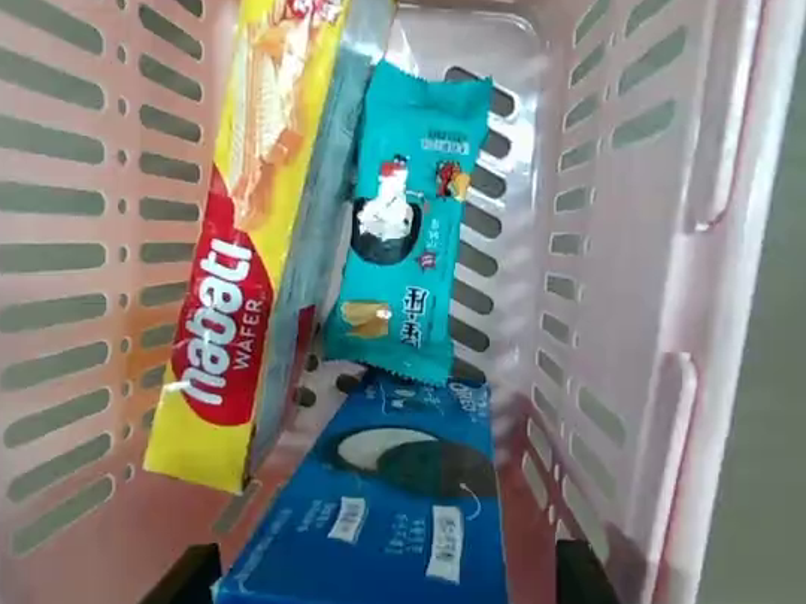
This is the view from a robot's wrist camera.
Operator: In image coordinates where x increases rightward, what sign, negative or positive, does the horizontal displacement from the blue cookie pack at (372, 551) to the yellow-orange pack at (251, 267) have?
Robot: negative
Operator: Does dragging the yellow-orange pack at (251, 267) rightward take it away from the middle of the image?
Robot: no
